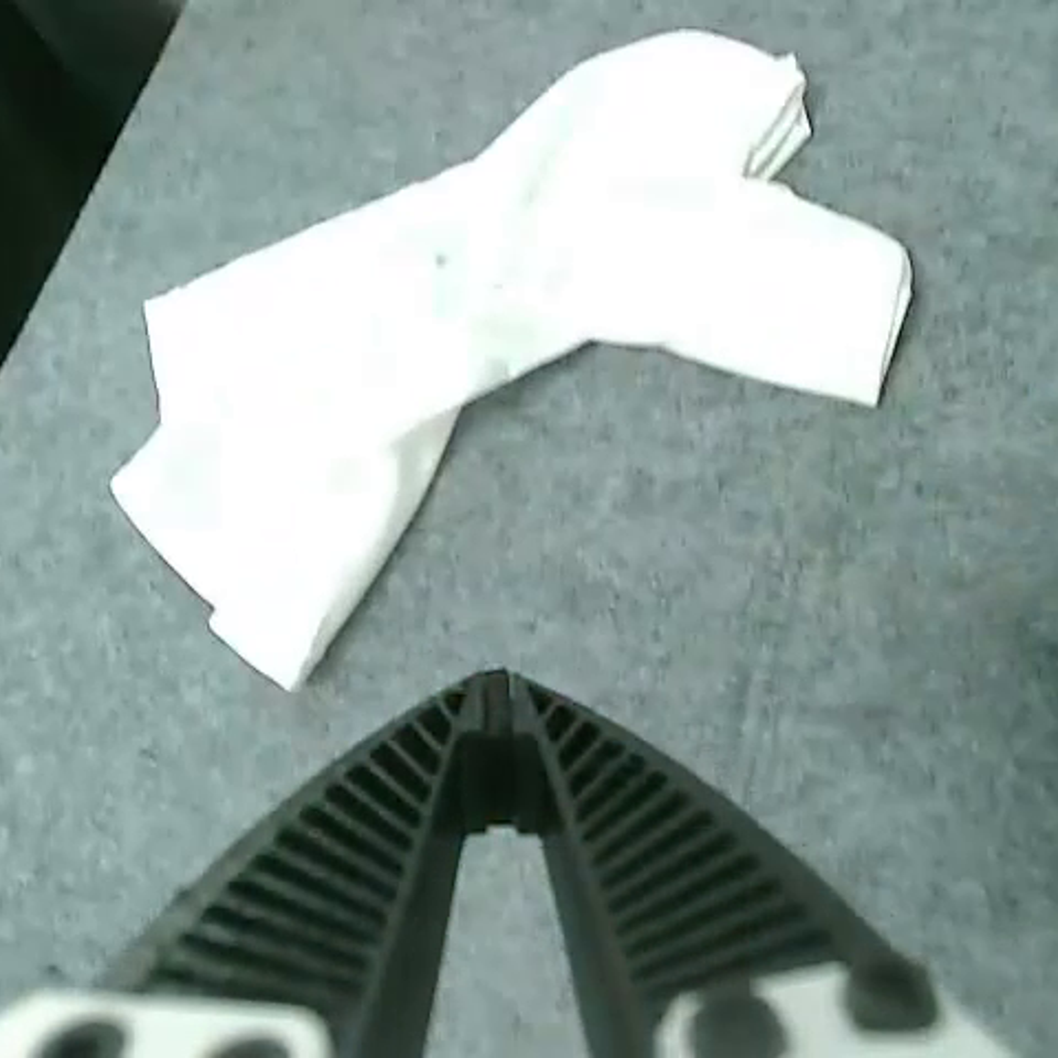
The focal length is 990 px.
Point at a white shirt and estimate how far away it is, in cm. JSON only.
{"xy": [510, 331], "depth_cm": 37.6}
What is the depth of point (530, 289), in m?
0.383
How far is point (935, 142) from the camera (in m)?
0.387
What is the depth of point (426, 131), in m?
0.460
